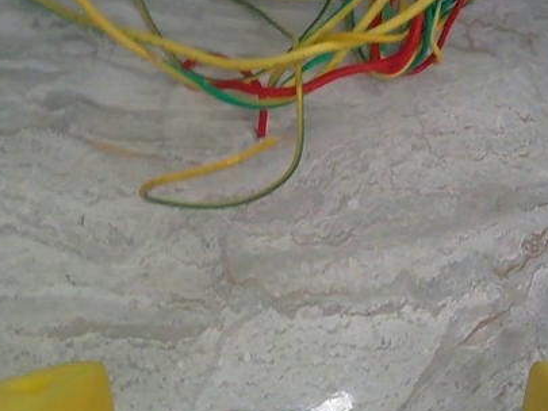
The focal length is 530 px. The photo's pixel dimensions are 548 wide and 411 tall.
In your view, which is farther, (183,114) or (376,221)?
(376,221)

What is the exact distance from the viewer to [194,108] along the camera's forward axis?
0.189 meters

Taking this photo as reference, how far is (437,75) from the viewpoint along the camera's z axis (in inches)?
9.81

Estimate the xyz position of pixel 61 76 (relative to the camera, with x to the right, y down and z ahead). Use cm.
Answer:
(-6.6, -4.1, 16.9)

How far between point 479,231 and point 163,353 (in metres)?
0.155

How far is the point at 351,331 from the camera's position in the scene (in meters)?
0.203

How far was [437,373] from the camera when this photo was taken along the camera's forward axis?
0.718 ft

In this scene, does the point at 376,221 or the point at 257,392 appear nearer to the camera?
the point at 257,392

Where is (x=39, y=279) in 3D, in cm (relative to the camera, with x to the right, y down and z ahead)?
(-6.7, 2.1, 15.7)

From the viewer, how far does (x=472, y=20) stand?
26.9 centimetres

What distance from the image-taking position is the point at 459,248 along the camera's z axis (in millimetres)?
237

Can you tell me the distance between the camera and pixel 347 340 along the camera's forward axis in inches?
7.93

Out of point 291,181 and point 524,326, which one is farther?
point 524,326

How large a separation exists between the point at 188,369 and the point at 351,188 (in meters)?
0.093

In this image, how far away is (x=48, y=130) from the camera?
0.542 feet

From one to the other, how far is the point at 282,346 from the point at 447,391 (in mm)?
82

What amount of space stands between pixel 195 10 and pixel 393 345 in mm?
150

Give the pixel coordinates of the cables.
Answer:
[344,30]
